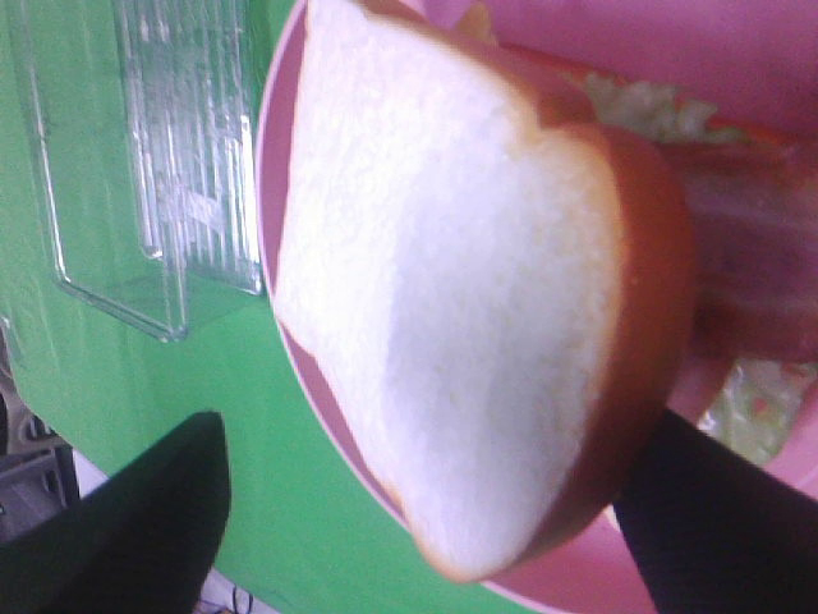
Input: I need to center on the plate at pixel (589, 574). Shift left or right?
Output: Right.
